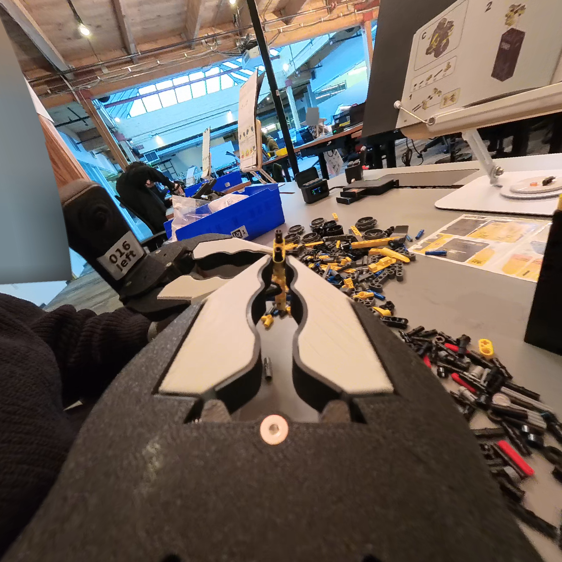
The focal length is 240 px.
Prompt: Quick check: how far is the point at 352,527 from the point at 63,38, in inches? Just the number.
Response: 255.7

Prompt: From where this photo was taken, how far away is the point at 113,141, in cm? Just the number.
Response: 493.8

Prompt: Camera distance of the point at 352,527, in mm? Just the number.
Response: 40

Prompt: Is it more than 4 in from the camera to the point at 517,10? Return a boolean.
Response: true

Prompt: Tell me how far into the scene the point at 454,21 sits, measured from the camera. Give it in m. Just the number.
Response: 0.306

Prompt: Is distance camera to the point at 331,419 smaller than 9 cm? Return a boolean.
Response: true

